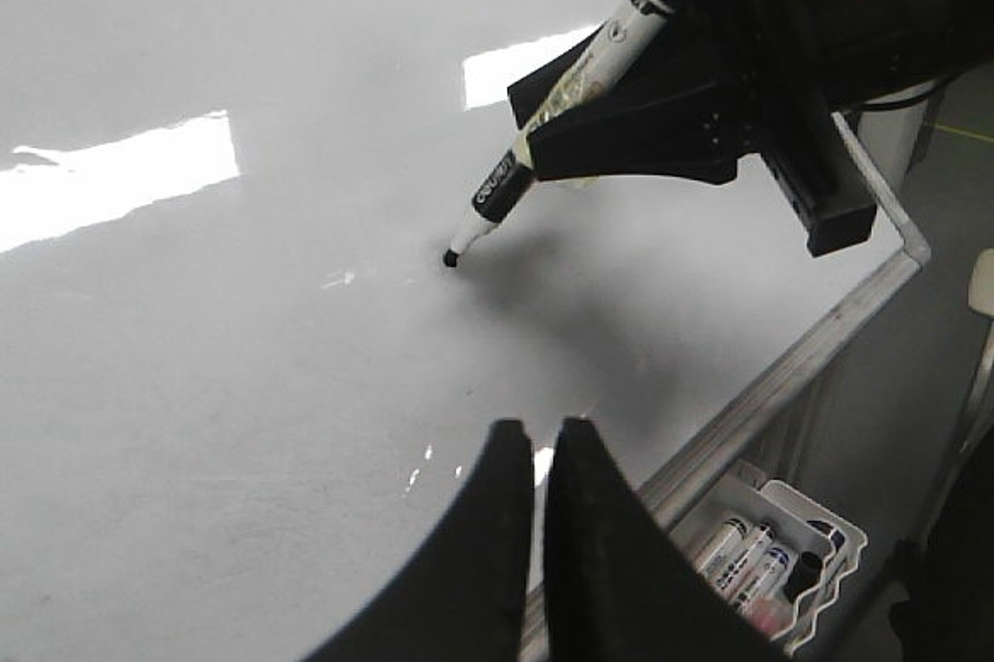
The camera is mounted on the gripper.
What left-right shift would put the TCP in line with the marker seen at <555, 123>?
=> 7 mm right.
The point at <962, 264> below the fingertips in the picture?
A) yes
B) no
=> B
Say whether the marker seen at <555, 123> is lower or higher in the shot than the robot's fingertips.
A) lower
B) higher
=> B
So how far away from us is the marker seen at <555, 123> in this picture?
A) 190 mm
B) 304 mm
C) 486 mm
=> B
